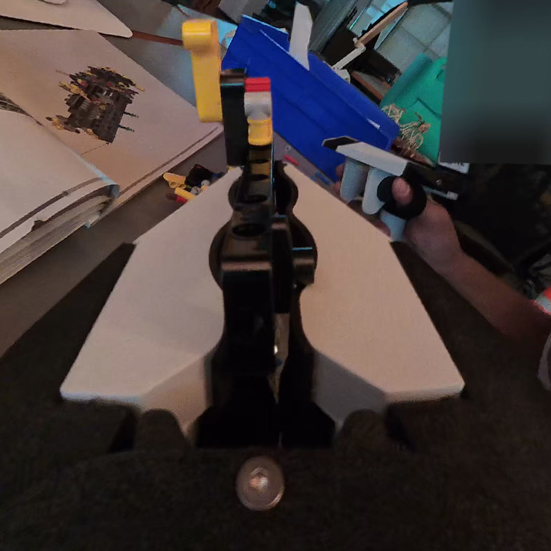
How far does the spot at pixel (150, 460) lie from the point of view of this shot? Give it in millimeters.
57 millimeters
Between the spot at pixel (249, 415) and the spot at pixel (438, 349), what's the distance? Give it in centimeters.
4.1 centimeters
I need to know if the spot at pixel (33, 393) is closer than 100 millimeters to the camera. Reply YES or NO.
YES
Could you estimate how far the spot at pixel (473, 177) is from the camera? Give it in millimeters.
1411 millimeters
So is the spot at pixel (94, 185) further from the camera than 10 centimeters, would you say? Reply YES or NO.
YES
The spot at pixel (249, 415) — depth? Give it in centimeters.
9.1 centimeters
